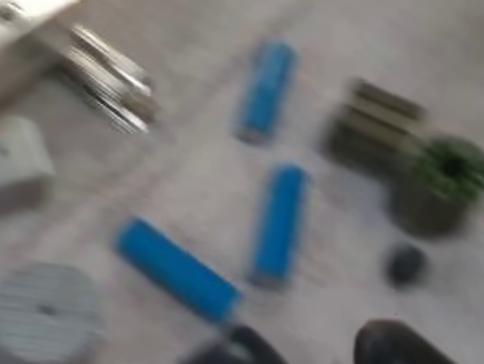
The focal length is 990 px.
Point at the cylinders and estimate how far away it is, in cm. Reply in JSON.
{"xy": [177, 268], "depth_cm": 45.3}
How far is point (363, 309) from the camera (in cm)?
46.4
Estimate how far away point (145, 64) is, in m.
0.554
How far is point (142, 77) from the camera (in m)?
0.519
